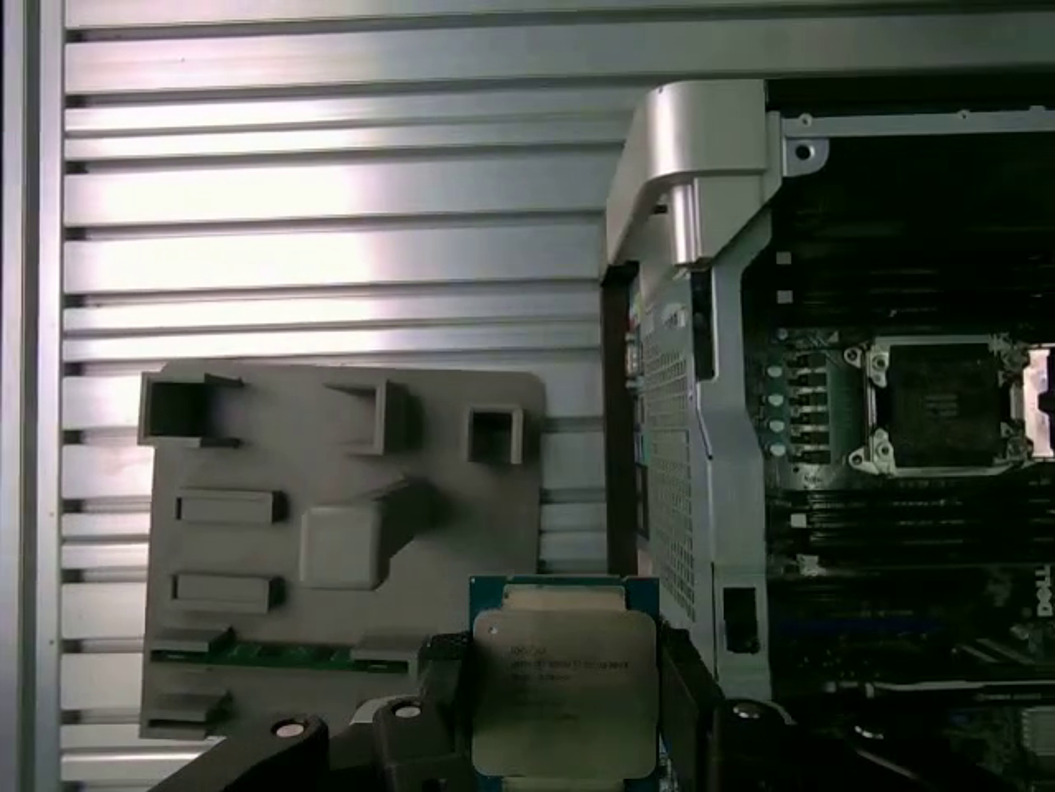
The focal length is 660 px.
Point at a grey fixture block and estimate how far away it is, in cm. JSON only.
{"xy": [195, 589], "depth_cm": 35.4}
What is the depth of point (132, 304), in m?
0.380
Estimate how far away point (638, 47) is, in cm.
37.9
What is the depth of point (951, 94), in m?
0.203
